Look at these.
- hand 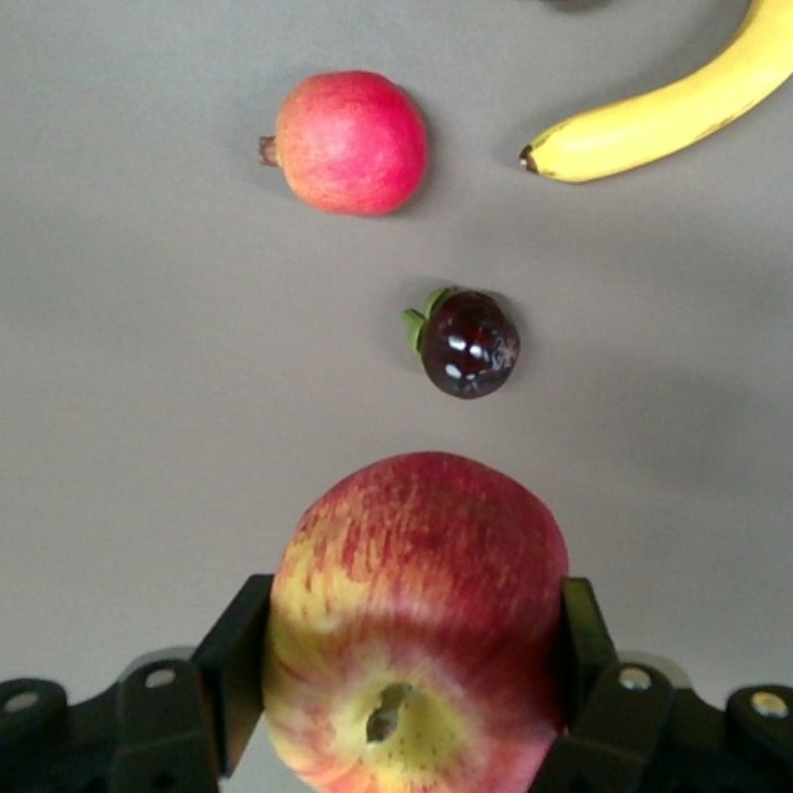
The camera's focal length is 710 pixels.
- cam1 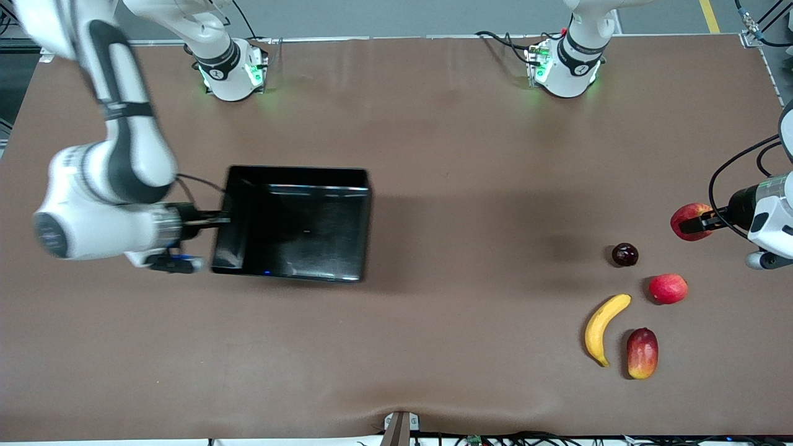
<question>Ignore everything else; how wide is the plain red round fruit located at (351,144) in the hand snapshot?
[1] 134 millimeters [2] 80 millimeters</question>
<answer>[2] 80 millimeters</answer>
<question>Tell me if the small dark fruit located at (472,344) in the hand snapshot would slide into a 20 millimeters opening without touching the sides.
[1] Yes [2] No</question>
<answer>[2] No</answer>
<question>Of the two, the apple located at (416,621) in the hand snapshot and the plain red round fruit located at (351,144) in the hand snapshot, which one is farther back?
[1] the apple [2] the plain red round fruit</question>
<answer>[2] the plain red round fruit</answer>
